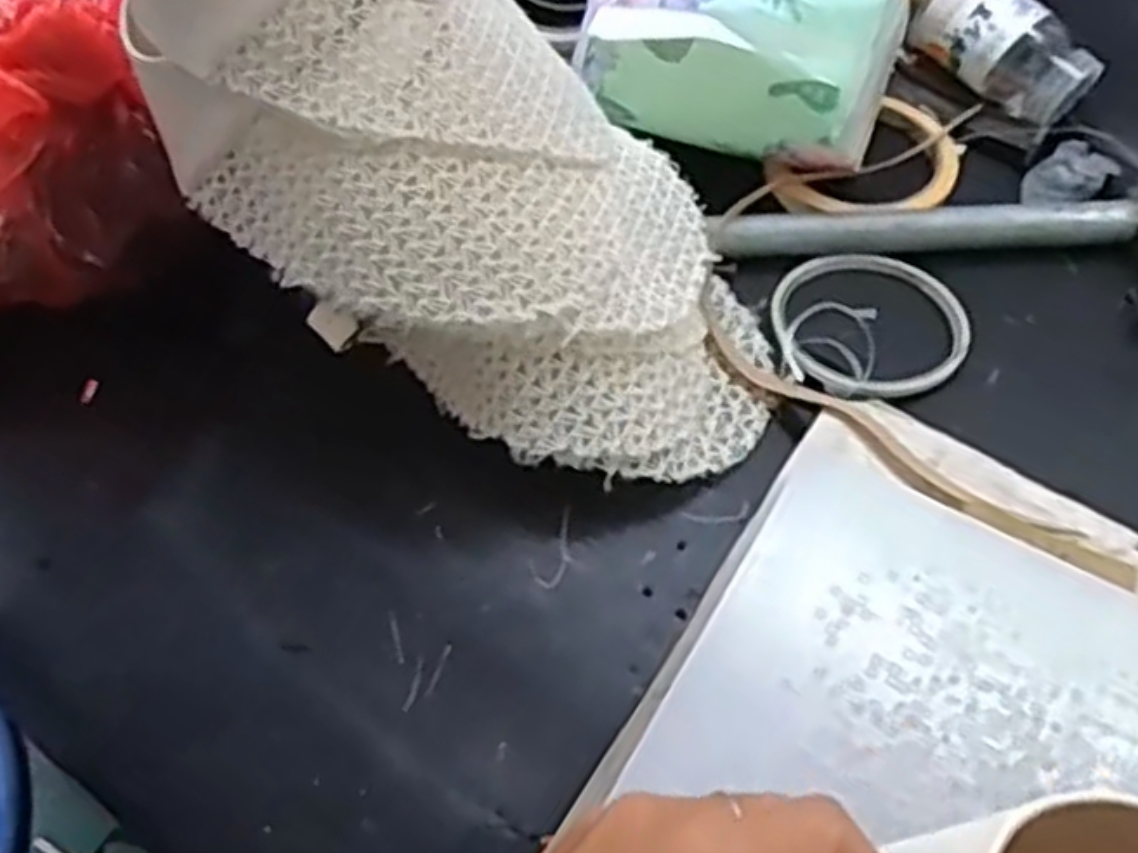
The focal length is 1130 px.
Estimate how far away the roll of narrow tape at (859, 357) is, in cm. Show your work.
Endpoints: (770, 327), (971, 327)
True size ≈ 9.2 cm
Size in the image = 971 - 770 = 201 px
Distance = focal length · true size / size in the image = 1130 · 9.2 / 201 = 51.7 cm
